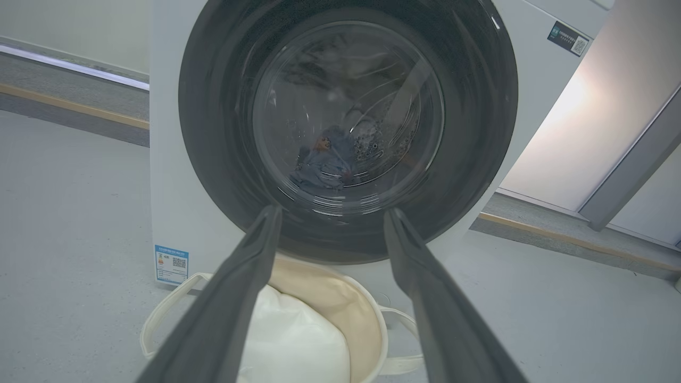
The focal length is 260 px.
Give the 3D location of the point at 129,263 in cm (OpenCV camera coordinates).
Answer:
(-53.0, 20.2, 64.6)

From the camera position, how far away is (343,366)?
18.92 inches

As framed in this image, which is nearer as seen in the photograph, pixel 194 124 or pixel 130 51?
pixel 194 124

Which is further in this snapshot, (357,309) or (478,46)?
(357,309)

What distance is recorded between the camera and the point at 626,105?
4.174ft

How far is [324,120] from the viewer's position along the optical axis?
0.46 m

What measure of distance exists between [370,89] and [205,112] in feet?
0.84

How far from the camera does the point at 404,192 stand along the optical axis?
0.49 metres

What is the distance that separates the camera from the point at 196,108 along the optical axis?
369 millimetres

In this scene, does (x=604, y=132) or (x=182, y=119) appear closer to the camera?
(x=182, y=119)

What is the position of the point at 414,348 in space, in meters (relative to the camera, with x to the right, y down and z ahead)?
(0.190, 0.412, 0.644)

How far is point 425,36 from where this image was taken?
35.8 centimetres

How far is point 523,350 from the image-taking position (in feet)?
2.51

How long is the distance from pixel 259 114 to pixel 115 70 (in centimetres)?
128.0

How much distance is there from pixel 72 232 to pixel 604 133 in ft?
7.62

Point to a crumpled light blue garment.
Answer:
(324, 170)

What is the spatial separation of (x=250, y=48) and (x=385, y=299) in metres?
0.59

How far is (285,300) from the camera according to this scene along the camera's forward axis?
21.80 inches
